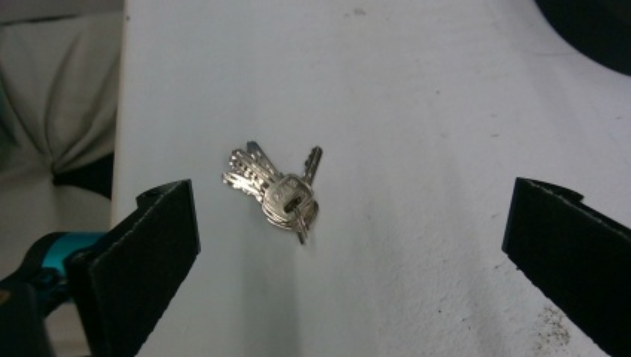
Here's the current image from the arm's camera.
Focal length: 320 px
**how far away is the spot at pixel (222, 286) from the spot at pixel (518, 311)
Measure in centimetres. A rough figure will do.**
about 15 centimetres

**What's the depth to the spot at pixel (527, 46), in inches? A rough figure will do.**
about 9 inches

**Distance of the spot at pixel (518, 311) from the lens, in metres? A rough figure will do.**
about 0.16 metres

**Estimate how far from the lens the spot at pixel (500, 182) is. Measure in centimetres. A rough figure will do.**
about 19 centimetres

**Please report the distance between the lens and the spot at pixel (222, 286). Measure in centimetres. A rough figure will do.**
about 16 centimetres

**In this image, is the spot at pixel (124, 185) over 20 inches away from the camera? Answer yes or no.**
no

